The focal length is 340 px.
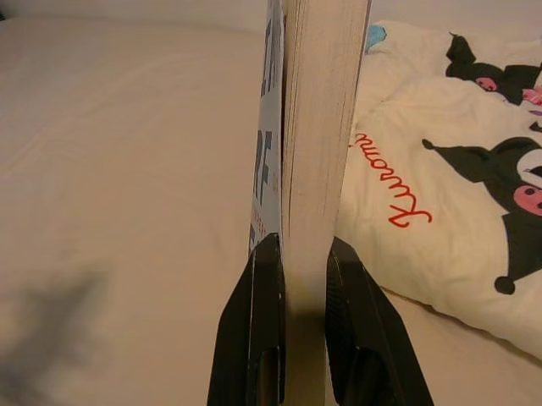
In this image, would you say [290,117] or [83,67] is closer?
[290,117]

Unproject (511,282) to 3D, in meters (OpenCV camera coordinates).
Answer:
(0.244, 0.084, 0.350)

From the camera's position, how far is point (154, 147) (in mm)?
601

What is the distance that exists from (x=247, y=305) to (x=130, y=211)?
475 mm

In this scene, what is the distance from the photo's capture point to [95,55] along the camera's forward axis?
86.7cm

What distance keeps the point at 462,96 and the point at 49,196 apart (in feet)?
2.11

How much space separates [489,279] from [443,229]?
6.5 centimetres

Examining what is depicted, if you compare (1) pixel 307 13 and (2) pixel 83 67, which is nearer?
(1) pixel 307 13

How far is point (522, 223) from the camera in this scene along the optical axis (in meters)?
0.38

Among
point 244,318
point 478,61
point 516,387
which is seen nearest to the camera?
point 244,318

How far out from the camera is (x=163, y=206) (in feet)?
1.68

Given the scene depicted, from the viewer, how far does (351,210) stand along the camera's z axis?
40.4 cm

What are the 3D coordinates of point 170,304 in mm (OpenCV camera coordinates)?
(-121, 127, 421)

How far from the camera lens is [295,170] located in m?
0.08

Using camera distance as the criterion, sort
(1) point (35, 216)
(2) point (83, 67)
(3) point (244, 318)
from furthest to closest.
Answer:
(2) point (83, 67)
(1) point (35, 216)
(3) point (244, 318)

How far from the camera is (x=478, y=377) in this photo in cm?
37.7

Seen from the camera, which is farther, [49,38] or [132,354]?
[49,38]

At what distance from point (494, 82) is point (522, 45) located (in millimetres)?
115

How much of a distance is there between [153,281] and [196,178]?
6.96 inches

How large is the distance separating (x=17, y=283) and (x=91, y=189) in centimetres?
16.3

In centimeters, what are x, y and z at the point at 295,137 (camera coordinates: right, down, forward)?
(0.6, -1.4, 7.9)

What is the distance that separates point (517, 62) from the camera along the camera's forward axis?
2.191 feet

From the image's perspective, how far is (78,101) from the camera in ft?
2.51
